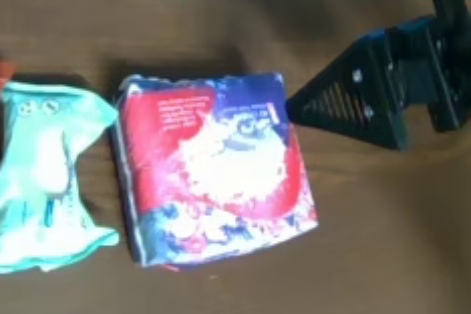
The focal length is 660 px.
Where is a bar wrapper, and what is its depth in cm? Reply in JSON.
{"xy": [216, 188], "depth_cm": 43.2}
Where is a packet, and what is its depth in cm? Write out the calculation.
Pixel: (59, 117)
Opposite edges: (49, 267), (63, 87)
Span in the image = √((63 − 49)² + (267 − 87)²) = 181 px
Physical span ≈ 11.4 cm
Distance = focal length × physical span / span in the image = 660 × 11.4 / 181 = 41.6 cm
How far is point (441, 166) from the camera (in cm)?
63.2
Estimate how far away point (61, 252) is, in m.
0.397
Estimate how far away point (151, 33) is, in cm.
51.6
